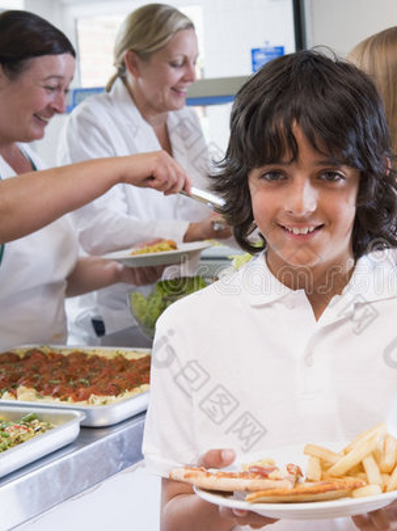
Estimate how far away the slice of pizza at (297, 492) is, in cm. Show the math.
Edges: (245, 499), (363, 486)
Real span: about 10.7 cm
Span in the image = sqrt((363 - 245)^2 + (499 - 486)^2) = 119 px
Focal length: about 830 px
Distance = focal length * real span / span in the image = 830 * 10.7 / 119 = 74.6 cm
